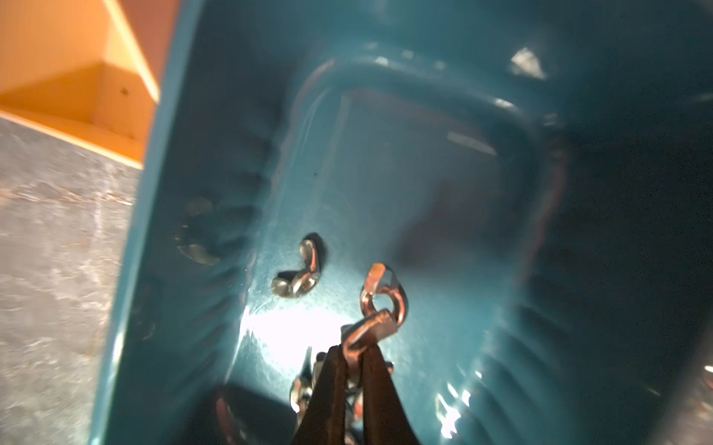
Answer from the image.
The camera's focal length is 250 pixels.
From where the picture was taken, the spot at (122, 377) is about 8.5 centimetres away.
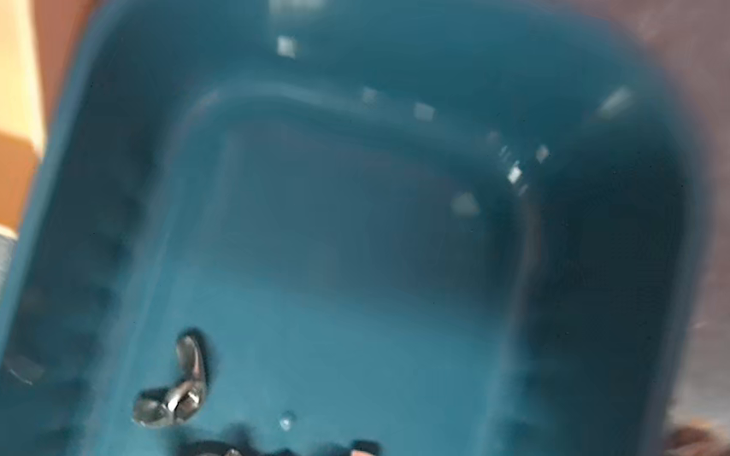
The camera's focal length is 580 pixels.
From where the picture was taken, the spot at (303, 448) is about 20.1 centimetres away.
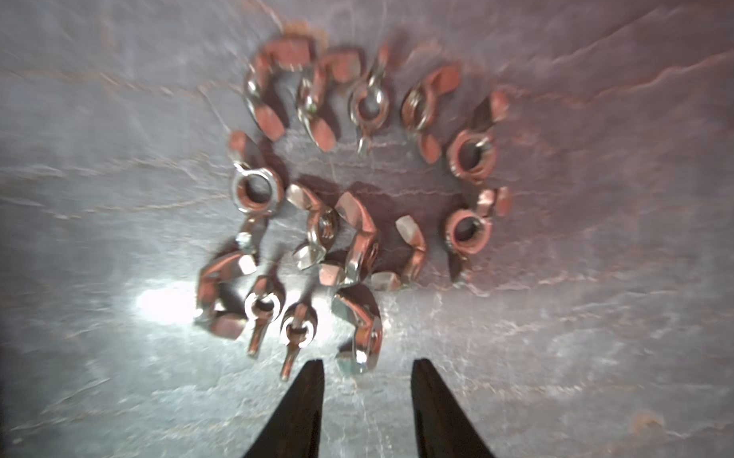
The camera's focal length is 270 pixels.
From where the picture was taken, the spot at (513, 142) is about 11.2 centimetres away.
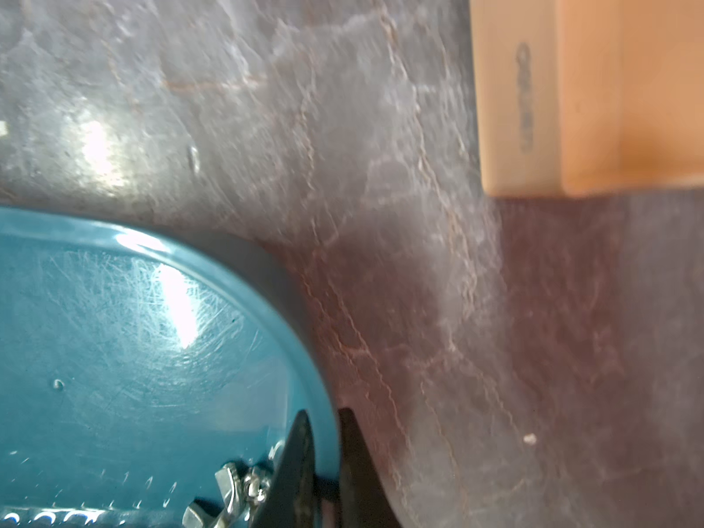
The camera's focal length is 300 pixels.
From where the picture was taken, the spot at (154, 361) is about 12.9 centimetres away.
